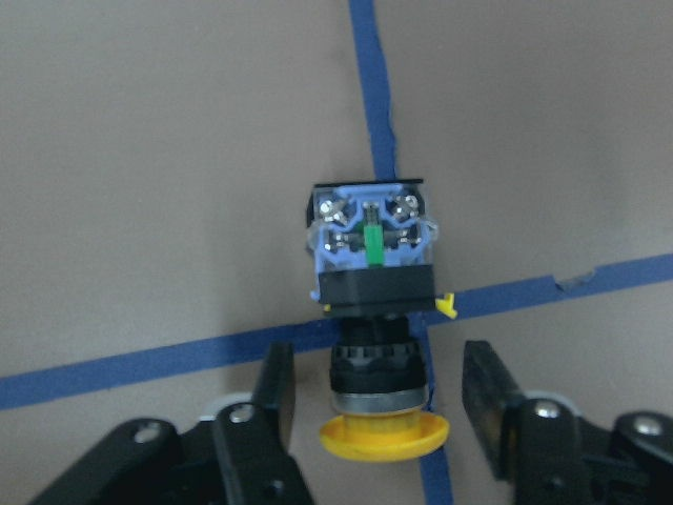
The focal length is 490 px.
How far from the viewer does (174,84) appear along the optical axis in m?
0.160

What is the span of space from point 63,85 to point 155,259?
6.2 centimetres

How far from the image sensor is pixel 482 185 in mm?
174

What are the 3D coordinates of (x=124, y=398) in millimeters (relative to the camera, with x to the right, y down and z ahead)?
(-70, 47, 156)

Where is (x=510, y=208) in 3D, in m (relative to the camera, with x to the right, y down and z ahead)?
(0.059, -0.015, 0.176)

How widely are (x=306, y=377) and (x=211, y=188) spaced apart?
2.74 inches

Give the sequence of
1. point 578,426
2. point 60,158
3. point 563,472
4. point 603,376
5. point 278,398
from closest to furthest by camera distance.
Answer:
point 563,472
point 578,426
point 278,398
point 60,158
point 603,376

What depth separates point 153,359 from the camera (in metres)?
0.157

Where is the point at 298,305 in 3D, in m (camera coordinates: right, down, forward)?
(-0.016, 0.018, 0.164)

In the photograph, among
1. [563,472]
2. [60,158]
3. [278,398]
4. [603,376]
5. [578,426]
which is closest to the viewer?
[563,472]

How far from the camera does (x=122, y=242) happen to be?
15.7cm

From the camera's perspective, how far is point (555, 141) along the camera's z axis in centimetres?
17.9

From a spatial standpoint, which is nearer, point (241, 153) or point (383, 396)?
point (383, 396)

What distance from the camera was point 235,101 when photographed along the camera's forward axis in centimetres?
16.3

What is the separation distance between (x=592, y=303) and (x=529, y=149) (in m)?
0.061

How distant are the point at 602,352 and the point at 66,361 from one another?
0.183 meters

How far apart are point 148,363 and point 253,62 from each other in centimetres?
10.4

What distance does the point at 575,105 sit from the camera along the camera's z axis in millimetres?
180

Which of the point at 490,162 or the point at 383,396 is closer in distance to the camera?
the point at 383,396

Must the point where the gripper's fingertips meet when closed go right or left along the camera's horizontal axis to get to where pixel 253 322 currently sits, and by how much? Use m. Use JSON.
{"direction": "left", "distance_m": 0.041}

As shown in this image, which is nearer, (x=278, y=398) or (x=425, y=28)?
(x=278, y=398)

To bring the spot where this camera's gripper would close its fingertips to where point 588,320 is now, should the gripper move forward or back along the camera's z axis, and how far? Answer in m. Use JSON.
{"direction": "forward", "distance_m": 0.020}

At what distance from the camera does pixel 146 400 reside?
0.157 meters

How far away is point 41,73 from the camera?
0.508 feet

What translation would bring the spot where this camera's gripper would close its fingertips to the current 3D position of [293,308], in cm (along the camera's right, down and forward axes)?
(-2.8, -1.9, 0.5)

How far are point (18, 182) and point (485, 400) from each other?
0.155m

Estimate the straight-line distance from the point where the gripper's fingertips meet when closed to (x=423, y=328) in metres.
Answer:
0.022
